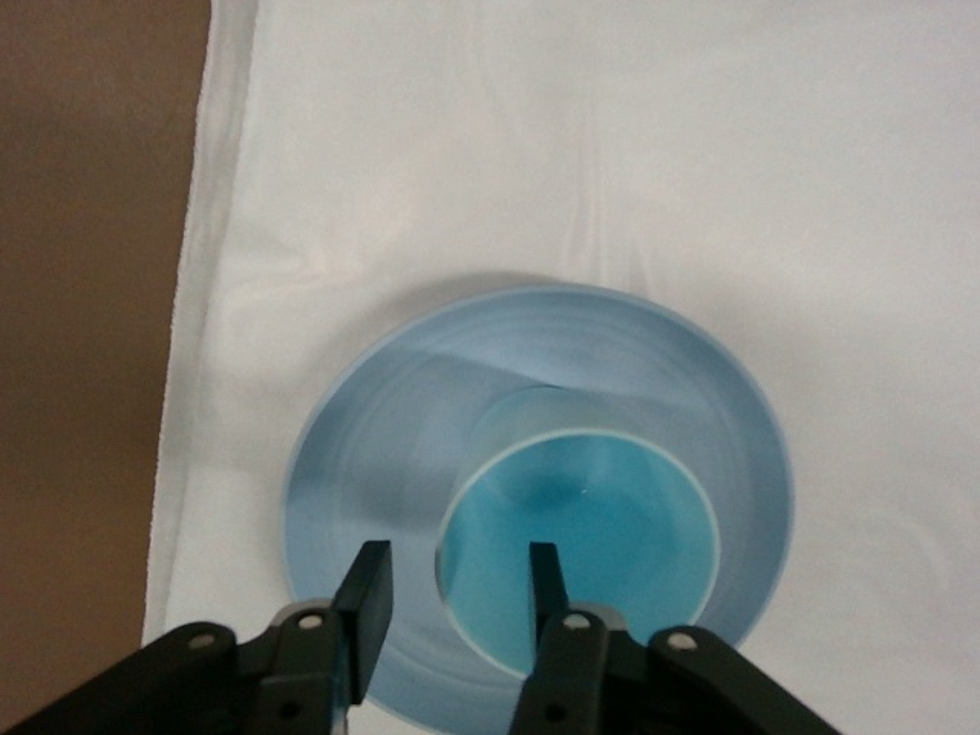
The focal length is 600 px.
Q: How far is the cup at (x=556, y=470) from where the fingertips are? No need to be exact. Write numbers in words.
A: Eight centimetres.
